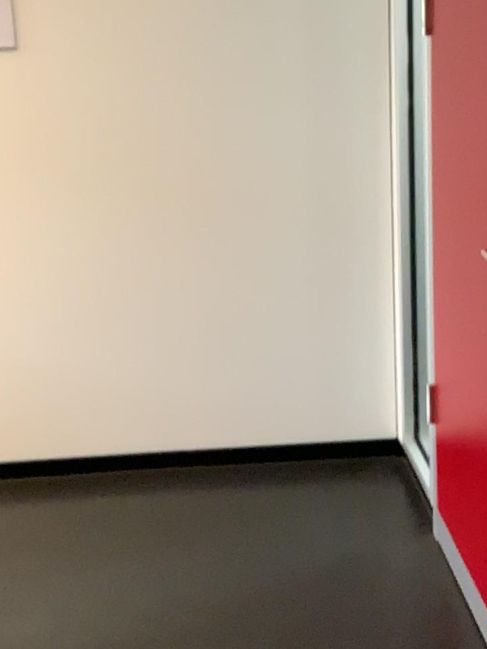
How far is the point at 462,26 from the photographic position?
2535 mm

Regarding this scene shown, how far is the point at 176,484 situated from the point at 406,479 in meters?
0.78

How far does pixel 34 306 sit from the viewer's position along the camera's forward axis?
12.3 ft

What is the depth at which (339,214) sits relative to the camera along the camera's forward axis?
370 centimetres

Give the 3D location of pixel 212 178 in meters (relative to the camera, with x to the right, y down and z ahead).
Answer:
(-0.10, -0.49, 3.66)

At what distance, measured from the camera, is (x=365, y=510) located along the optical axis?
3.59 metres

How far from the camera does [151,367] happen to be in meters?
3.83

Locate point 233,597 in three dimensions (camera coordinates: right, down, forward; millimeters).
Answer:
(-28, 742, 3121)

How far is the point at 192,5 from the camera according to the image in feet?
11.5

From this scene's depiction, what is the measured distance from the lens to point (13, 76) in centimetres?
353

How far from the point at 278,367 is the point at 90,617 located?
116cm

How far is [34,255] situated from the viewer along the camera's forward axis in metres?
3.70

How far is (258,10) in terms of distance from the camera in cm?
350

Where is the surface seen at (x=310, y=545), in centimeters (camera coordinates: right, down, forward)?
(20, 66, 338)
